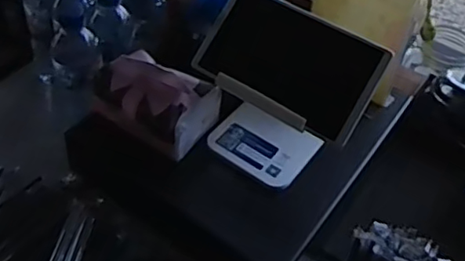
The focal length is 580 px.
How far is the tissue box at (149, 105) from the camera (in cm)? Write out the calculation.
Edge pixels: (101, 69), (209, 130)
Physical size ≈ 15.6 cm
Size in the image = √((209 - 101)² + (130 - 69)²) = 124 px
Depth = focal length × physical size / size in the image = 580 × 15.6 / 124 = 73.0 cm
